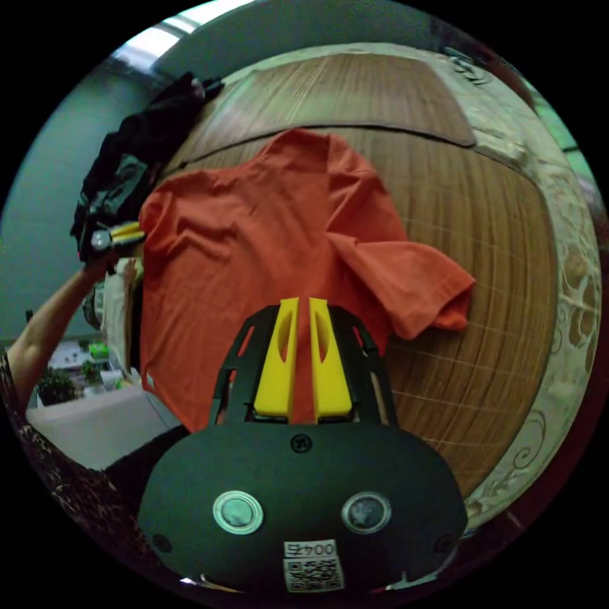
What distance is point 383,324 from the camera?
0.183 m

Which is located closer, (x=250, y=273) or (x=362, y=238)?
(x=362, y=238)

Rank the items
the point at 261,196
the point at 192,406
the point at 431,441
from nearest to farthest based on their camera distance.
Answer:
the point at 431,441
the point at 261,196
the point at 192,406

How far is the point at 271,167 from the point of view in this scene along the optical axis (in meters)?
0.230

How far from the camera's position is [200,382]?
0.278 metres

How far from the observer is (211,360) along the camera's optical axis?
0.272 metres

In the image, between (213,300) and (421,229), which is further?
(213,300)

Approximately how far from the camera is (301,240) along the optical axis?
0.716 feet

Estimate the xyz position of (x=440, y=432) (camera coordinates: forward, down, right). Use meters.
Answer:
(0.156, 0.166, 0.180)

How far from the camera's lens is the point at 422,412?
167 millimetres

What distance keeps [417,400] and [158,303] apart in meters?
0.517

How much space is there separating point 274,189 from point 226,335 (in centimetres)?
23.7

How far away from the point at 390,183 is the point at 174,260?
0.413 metres

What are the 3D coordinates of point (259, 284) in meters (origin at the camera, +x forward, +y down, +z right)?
(0.238, -0.032, -0.064)

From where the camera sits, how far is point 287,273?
224 millimetres

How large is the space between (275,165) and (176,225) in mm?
261

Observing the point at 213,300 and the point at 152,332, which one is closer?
the point at 213,300

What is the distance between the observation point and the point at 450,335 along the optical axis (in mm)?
161

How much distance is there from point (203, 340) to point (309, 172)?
32.1cm

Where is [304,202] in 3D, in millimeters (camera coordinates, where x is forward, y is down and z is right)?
(215, -144, -2)

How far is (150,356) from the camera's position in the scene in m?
0.363

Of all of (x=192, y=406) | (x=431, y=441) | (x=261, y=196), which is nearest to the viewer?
(x=431, y=441)

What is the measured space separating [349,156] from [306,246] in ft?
0.452
